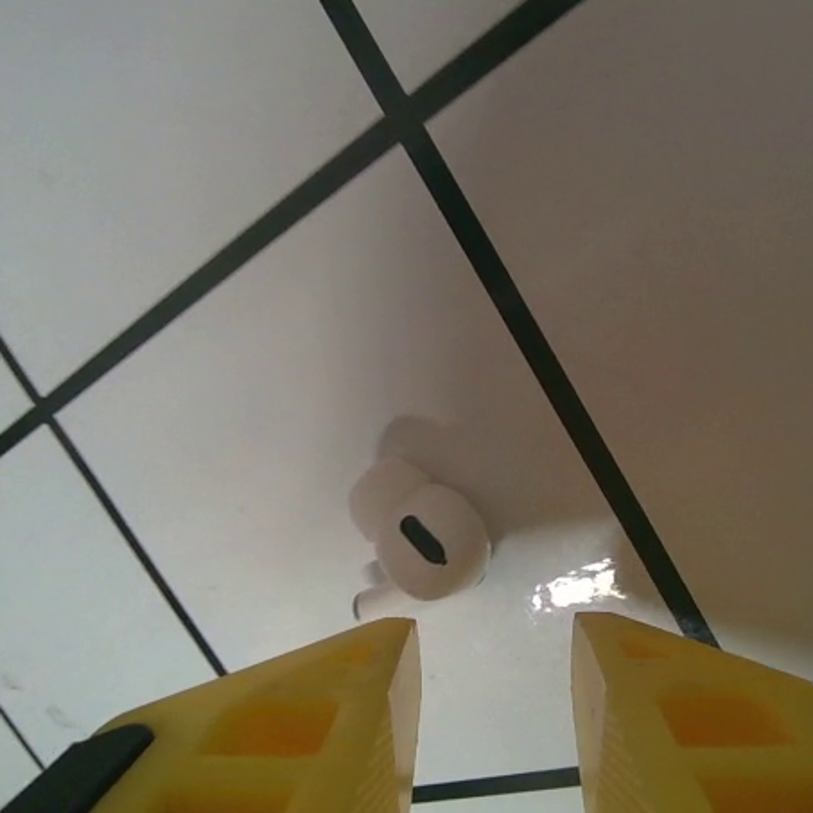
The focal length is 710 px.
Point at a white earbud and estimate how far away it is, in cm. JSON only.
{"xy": [422, 537], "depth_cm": 9.9}
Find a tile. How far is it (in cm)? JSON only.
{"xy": [751, 293], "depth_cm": 7.9}
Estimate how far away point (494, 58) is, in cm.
8.1
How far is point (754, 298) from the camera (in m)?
0.079
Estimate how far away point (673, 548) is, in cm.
9.4
